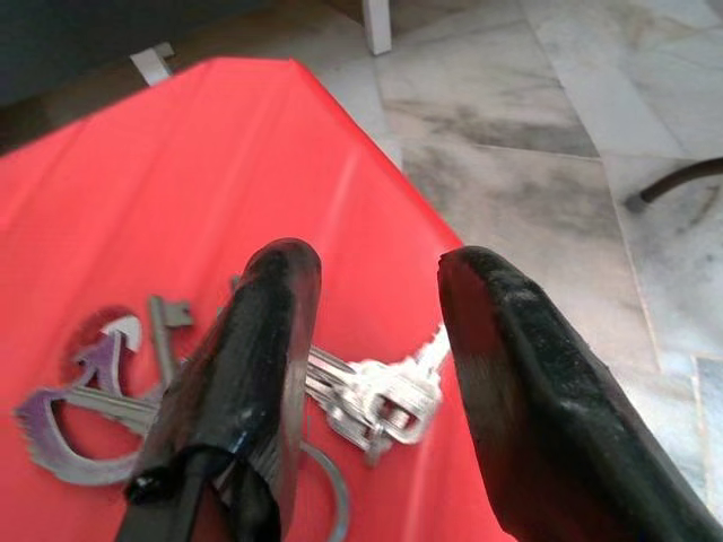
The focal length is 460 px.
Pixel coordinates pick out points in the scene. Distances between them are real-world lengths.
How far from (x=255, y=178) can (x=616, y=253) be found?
610mm

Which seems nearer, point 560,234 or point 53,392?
point 53,392

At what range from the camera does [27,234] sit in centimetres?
19.3

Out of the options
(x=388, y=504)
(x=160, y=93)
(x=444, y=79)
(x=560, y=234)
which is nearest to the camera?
(x=388, y=504)

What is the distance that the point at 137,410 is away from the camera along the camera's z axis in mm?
139

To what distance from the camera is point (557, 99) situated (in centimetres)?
80.4

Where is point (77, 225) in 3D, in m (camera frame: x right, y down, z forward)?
(-0.118, -0.016, 0.192)

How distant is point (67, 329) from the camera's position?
16.5 centimetres

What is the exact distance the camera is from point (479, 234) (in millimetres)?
686

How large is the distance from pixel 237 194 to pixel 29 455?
113 millimetres

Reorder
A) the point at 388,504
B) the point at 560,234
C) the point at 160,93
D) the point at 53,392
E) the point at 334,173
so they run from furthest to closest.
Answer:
the point at 560,234 → the point at 160,93 → the point at 334,173 → the point at 53,392 → the point at 388,504

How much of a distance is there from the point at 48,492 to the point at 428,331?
125 mm

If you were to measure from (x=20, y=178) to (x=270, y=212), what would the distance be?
0.13 m

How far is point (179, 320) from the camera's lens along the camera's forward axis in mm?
158

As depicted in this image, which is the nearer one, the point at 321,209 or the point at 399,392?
the point at 399,392

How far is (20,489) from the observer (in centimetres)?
13.7

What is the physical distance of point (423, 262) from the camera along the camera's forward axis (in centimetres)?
16.2

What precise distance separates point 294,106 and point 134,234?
91 millimetres

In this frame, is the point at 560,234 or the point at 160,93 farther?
the point at 560,234

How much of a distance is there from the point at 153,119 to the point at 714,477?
64.3 cm

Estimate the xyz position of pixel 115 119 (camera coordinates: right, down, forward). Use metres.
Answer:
(-0.119, -0.071, 0.225)

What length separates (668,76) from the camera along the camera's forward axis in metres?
0.81

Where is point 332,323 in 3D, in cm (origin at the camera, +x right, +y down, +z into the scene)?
(-0.9, 2.0, 15.3)
